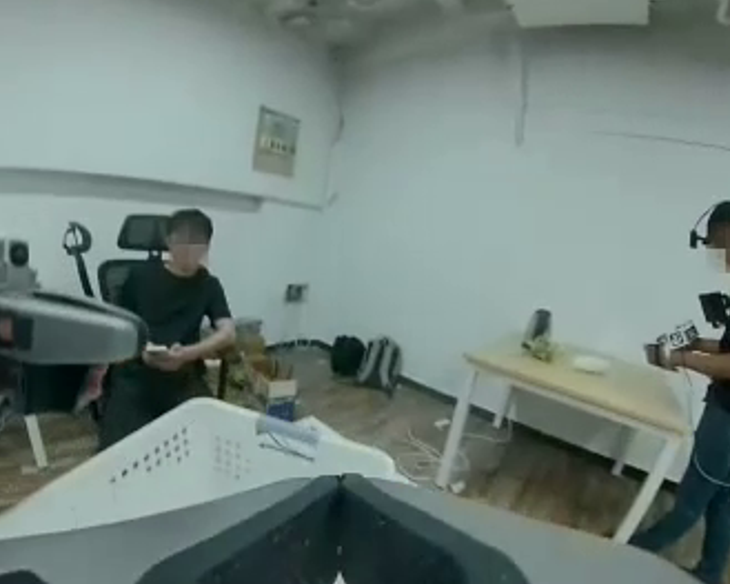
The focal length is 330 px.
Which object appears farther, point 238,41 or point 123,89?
point 238,41

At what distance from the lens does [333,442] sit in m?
0.35

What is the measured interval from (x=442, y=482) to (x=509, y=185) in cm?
198.4

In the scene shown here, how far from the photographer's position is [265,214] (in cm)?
290.3

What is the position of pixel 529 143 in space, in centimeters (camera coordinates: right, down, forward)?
(115.8, -105.1, 217.7)

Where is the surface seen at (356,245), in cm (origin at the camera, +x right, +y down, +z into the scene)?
(-8.1, -43.8, 313.5)

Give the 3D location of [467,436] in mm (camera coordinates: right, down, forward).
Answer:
(709, 976, 2140)

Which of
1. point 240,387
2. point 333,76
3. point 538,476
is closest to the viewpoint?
point 538,476

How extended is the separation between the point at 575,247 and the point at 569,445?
133.7 cm

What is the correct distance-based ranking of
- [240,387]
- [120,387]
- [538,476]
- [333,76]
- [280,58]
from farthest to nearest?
1. [333,76]
2. [280,58]
3. [240,387]
4. [538,476]
5. [120,387]

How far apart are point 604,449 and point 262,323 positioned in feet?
9.74

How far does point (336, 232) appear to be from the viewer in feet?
10.75

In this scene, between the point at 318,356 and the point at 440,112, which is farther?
the point at 318,356

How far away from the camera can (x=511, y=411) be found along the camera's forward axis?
228.5 centimetres

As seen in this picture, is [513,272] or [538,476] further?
[513,272]

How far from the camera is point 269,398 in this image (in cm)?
187.6

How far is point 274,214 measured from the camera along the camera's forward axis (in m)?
2.98

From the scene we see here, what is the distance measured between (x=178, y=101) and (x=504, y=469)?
331.5 cm

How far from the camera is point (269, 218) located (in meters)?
2.95

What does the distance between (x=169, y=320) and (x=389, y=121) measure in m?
2.54

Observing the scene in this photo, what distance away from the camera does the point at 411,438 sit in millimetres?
2054

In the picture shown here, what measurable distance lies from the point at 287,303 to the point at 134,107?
2.14m

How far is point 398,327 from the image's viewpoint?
113.56 inches
